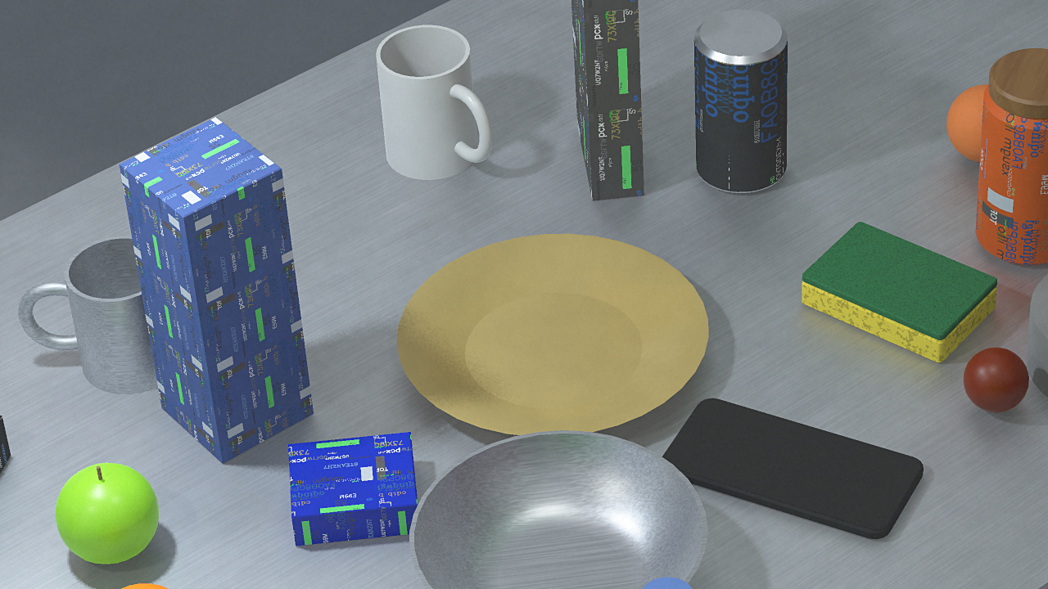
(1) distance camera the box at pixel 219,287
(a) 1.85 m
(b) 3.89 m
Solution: (a)
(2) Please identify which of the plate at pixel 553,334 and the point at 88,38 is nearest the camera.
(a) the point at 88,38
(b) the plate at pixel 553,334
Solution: (b)
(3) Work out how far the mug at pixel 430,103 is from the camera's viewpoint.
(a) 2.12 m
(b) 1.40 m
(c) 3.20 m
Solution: (a)
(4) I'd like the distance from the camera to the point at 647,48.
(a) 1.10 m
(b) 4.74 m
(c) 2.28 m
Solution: (c)
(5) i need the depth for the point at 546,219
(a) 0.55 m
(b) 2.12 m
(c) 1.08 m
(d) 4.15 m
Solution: (b)
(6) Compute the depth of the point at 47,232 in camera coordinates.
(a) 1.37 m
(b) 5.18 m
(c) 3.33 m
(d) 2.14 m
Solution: (d)
